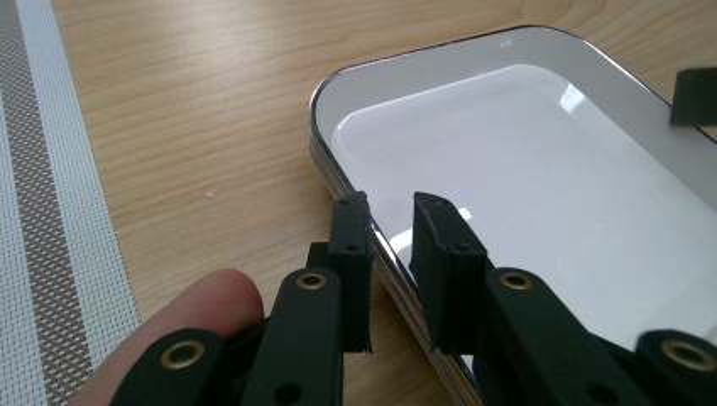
The distance between the camera and the point at x=151, y=235 comes out to 5.1 inches.
The point at x=249, y=200 sits 5.6 inches from the camera.
A straight line from the point at x=76, y=213 to the point at x=601, y=323 would be 7.3 inches long.
The estimated depth of the point at x=225, y=154 from the camera is 6.0 inches.
From the lens, the point at x=337, y=293 is about 2.6 inches away.
The point at x=151, y=235 and the point at x=249, y=200 sit about 1.4 inches from each other.
